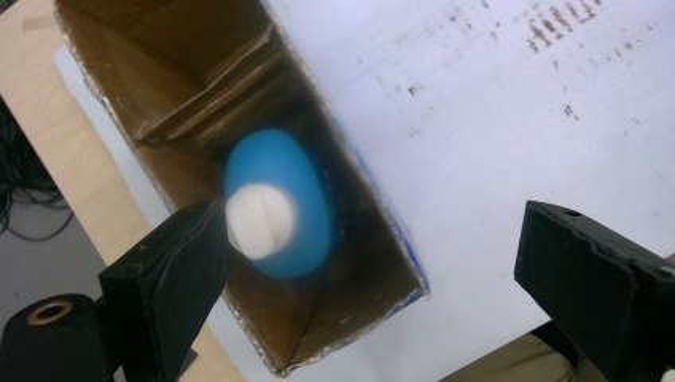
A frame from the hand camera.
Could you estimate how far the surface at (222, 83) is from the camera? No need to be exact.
around 19 cm
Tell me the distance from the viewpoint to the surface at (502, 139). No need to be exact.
around 32 cm
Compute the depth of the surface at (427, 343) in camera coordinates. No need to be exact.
around 34 cm
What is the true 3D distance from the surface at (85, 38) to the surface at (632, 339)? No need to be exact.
around 27 cm
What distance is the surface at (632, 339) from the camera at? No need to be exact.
around 6 cm
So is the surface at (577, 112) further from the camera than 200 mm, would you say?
yep
